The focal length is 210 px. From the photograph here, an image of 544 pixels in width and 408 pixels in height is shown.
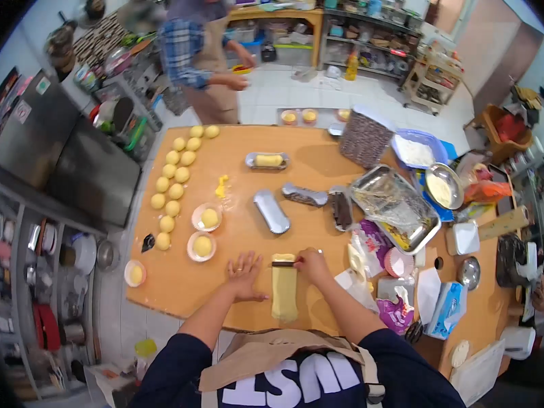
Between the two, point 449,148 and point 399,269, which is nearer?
point 399,269

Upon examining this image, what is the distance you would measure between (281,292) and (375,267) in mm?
289

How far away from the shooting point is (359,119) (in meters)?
0.536

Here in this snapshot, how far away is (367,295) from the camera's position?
0.502m

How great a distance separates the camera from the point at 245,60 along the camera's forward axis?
0.913 meters

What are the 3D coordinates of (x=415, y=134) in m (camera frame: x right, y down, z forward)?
(0.558, -0.281, 0.649)

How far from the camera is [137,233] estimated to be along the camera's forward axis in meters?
0.654

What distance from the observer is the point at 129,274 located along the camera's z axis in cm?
56.7

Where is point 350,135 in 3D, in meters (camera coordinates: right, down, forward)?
(0.247, -0.221, 0.610)

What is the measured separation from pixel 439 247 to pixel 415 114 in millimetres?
1839

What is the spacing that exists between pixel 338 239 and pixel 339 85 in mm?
1849

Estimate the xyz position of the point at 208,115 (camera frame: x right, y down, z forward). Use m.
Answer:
(-0.318, -0.443, 0.950)

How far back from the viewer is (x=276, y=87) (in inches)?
71.52

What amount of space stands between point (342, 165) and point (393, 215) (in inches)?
9.54

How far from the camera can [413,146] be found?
683 mm

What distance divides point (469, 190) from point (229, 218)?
2.829 feet

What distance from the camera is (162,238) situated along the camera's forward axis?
62.9 centimetres

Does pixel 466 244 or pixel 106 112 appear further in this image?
pixel 106 112

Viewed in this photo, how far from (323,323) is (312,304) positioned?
0.073 meters

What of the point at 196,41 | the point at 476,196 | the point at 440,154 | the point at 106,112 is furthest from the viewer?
the point at 106,112

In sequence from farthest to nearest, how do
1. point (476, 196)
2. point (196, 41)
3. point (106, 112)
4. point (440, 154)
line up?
point (106, 112), point (440, 154), point (196, 41), point (476, 196)

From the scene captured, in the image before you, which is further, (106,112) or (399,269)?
(106,112)

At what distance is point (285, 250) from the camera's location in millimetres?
607
